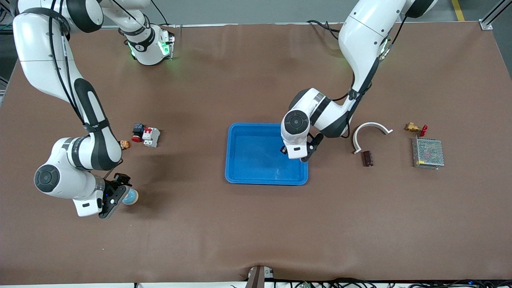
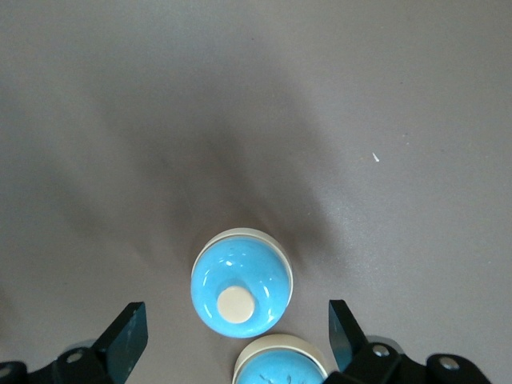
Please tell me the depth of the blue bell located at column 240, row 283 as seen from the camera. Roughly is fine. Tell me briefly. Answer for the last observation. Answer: Roughly 0.16 meters from the viewpoint.
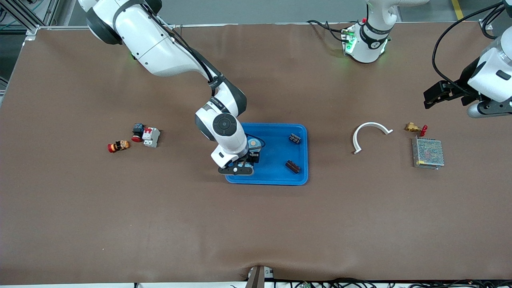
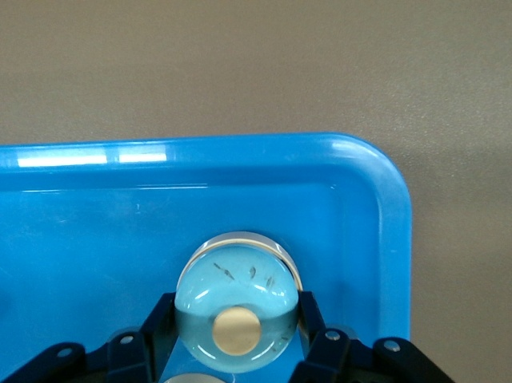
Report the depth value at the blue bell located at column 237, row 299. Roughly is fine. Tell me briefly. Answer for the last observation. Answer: Close to 0.13 meters.
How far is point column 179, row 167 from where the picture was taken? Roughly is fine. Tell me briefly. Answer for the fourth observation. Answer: Looks like 0.14 meters.
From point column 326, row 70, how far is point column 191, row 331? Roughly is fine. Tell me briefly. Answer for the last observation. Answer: Close to 0.14 meters.
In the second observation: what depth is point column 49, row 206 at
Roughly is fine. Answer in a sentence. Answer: Point column 49, row 206 sits about 0.20 meters away.
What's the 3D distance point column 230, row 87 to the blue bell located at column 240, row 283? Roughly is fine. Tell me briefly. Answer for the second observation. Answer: 0.12 meters
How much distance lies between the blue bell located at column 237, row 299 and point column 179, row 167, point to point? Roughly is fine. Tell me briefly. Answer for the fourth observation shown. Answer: roughly 0.06 meters
